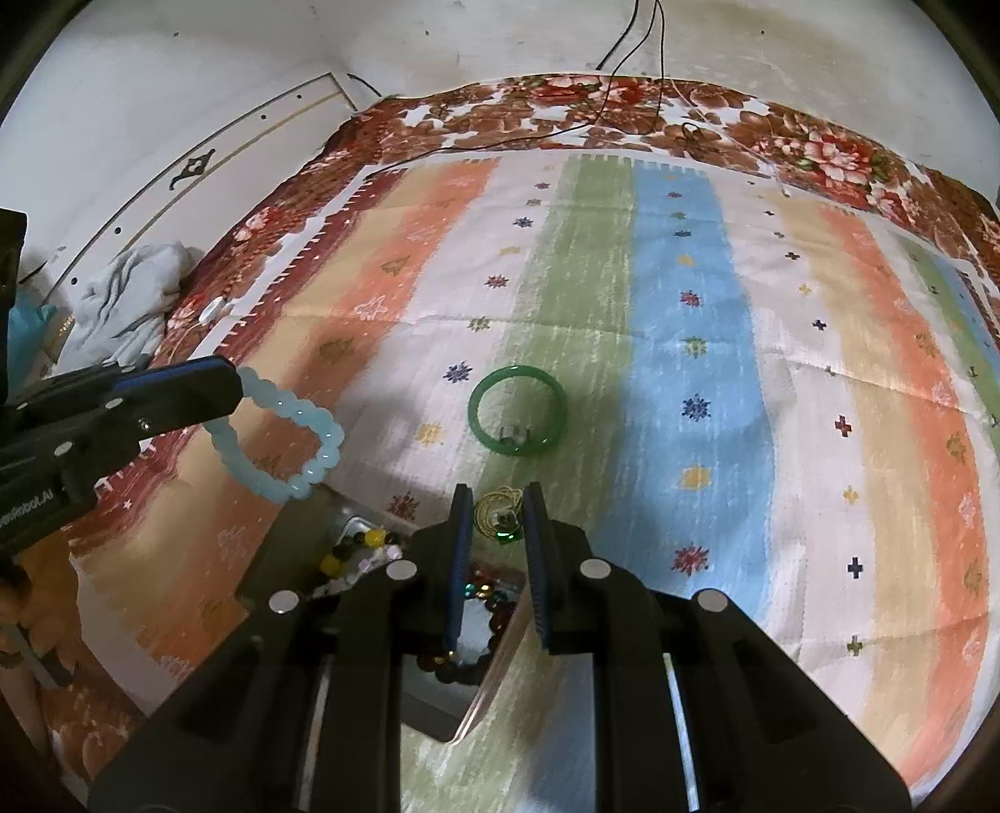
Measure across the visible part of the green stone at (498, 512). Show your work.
True size: about 1.8 cm
Edges: (498, 489), (498, 542)
Apparent size = 542 - 489 = 53 px
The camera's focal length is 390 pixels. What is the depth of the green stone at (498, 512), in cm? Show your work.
Distance = focal length * true size / apparent size = 390 * 1.8 / 53 = 13.2 cm
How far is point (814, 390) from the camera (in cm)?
24.2
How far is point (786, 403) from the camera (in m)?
0.243
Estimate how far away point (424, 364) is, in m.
0.328
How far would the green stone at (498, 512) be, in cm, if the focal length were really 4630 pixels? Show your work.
Distance = focal length * true size / apparent size = 4630 * 1.8 / 53 = 157.2 cm
